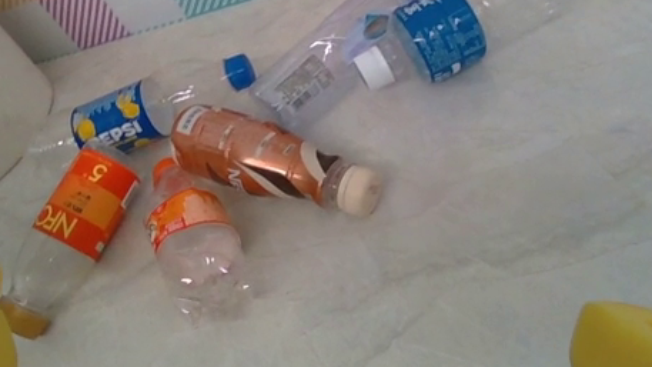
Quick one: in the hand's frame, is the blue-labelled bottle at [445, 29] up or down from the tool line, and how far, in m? down: 0.041
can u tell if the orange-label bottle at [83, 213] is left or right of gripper left
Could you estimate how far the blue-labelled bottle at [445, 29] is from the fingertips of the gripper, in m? 0.335
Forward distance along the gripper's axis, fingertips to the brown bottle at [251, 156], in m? 0.278
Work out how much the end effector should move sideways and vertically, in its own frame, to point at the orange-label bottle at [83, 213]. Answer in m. left: 0.160 / down: 0.187
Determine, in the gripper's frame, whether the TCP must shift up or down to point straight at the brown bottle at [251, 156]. down
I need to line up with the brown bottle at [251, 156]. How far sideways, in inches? left: 0.9
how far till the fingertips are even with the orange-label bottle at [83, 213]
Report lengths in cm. 29.7
